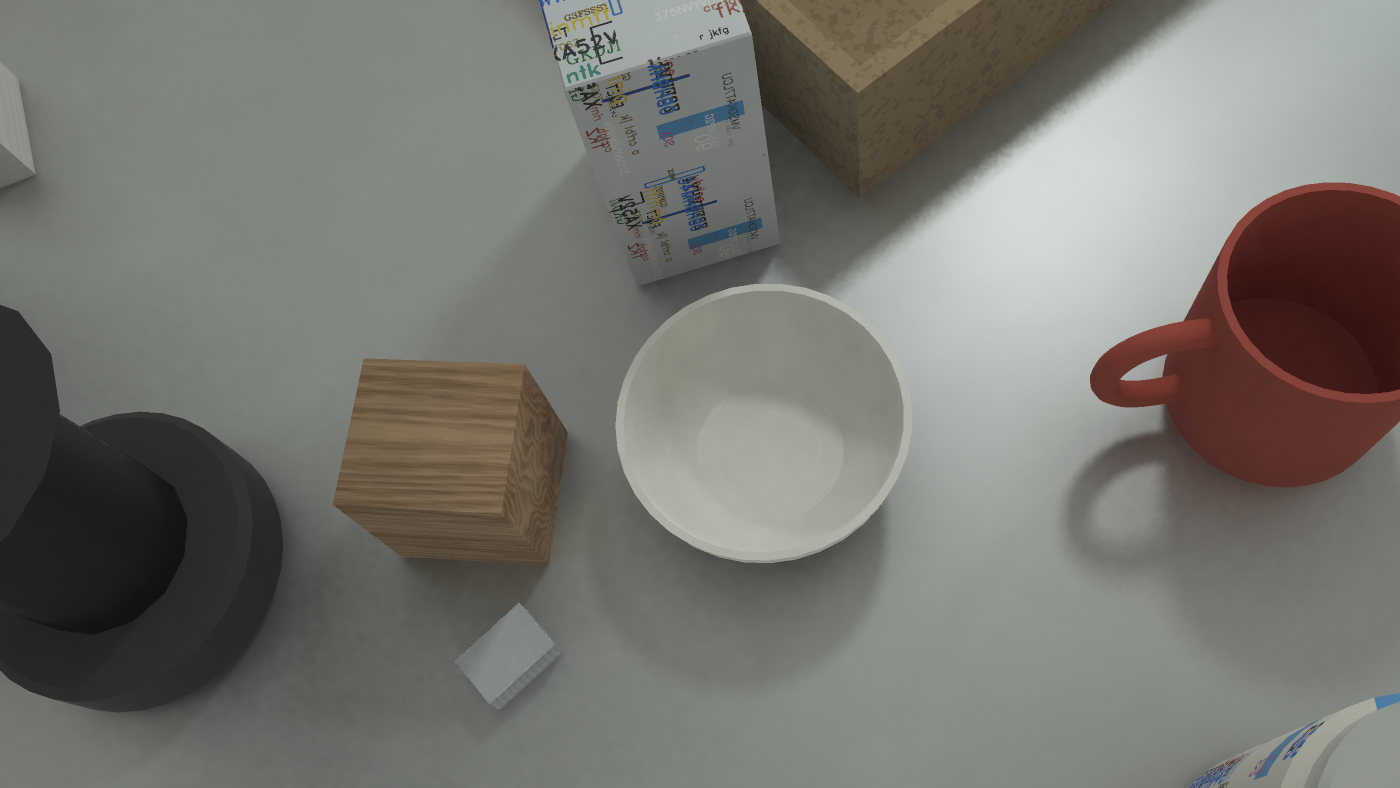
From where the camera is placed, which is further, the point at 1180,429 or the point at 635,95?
the point at 1180,429

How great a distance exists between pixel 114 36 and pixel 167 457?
0.259m

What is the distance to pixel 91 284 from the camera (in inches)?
22.33

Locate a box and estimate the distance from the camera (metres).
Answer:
[669,126], 0.436 metres

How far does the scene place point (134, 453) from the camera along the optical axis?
1.610 ft

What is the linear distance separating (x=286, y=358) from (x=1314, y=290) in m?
0.420

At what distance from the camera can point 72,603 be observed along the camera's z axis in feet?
1.419

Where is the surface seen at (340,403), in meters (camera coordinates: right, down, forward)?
(-0.153, 0.004, 0.527)

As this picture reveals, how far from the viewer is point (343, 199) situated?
0.568m

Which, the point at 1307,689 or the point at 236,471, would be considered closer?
the point at 1307,689

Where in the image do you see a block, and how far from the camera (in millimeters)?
[453,461], 435 millimeters

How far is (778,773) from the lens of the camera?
1.467 feet

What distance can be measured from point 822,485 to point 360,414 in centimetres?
17.6

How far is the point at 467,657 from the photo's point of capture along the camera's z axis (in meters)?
0.463

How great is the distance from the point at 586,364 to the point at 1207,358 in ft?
0.790

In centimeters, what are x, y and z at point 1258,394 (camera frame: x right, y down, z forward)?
(18.4, 0.0, 40.9)

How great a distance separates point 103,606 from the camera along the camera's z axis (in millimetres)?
444

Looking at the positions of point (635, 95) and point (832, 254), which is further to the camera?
point (832, 254)

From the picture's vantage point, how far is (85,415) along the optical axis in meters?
0.541
